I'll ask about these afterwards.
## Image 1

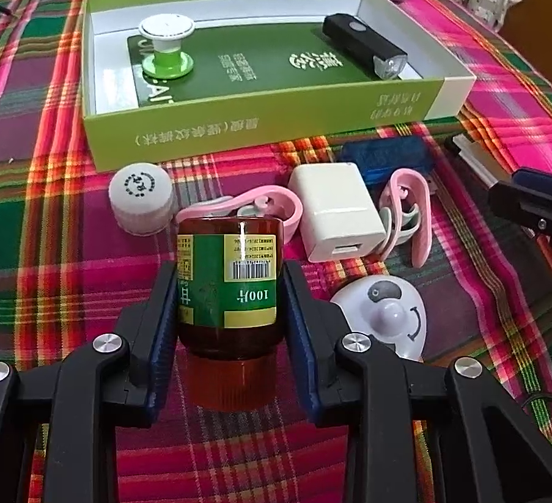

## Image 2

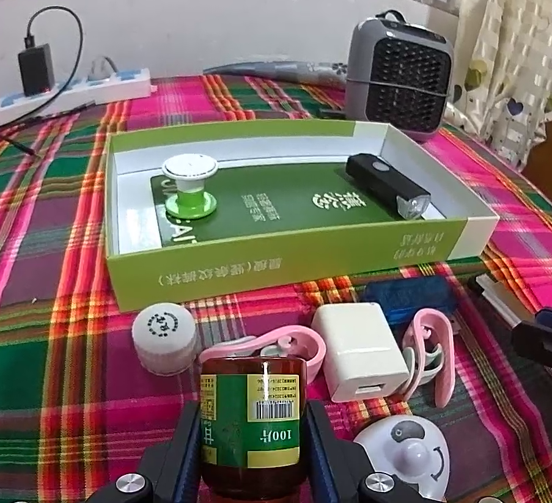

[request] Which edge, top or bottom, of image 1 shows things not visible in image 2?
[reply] bottom
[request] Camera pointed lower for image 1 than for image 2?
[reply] yes
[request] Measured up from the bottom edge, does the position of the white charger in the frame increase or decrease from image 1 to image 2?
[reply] decrease
